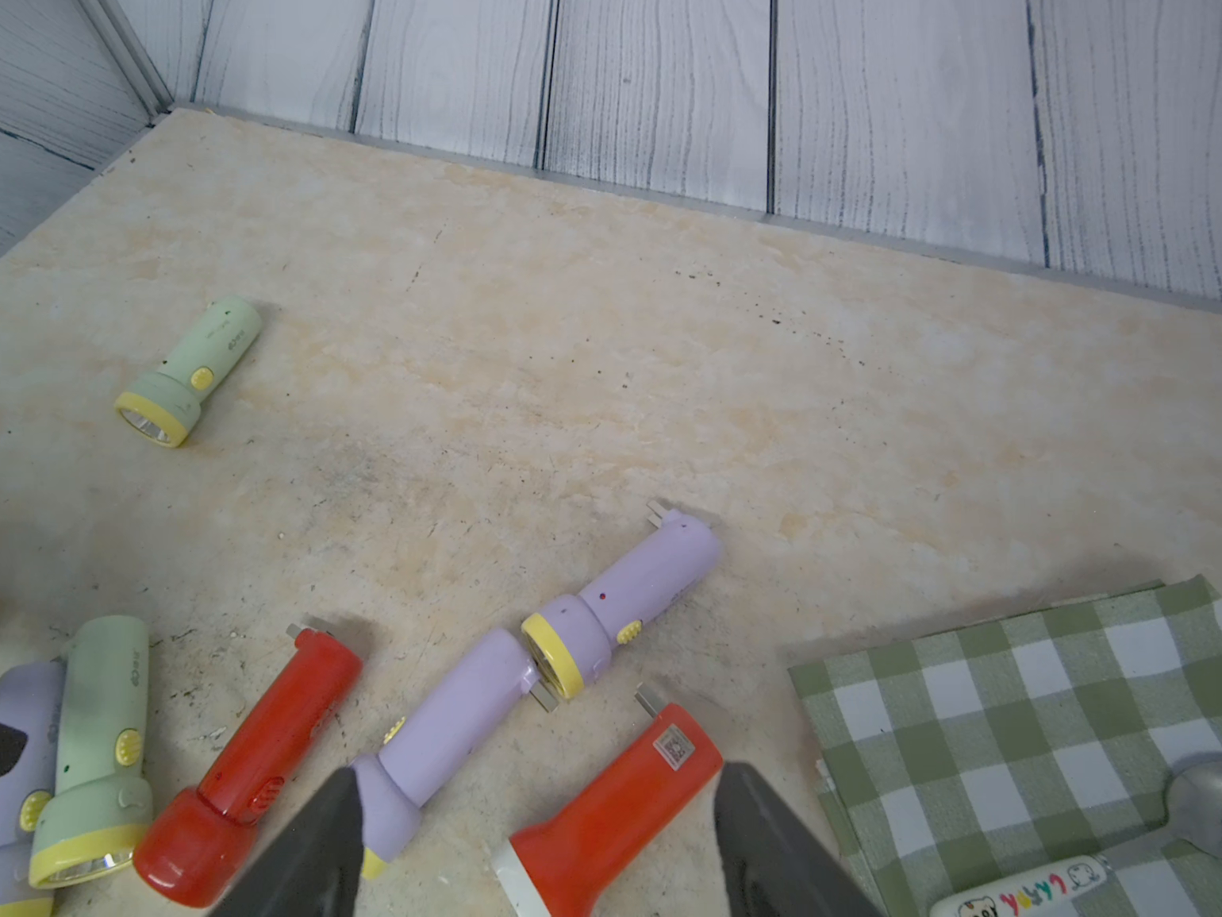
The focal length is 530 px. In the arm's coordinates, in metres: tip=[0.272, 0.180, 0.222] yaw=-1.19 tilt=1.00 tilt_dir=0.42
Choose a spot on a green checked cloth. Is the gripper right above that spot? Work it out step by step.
Green checked cloth: pixel (1007, 736)
Spot straight below the gripper: (573, 800)
Error right in the image ≈ 0.214 m
Error up in the image ≈ 0.028 m
Image right, in the arm's axes = (cos(yaw), sin(yaw)) = (cos(-1.19), sin(-1.19)) = (0.372, -0.928)
Image up, in the arm's axes = (-sin(yaw), cos(yaw)) = (0.928, 0.372)
Move = error right × image right + error up × image up = 0.214 × (0.372, -0.928) + 0.028 × (0.928, 0.372) = (0.106, -0.188) m
Target = tip + move = (0.272, 0.180) + (0.106, -0.188) = (0.378, -0.008) m
Distance to move = √(0.106² + (-0.188)²) = 0.216 m
Lined up (within 0.02 m)? 0.216 ≥ 0.02, so no
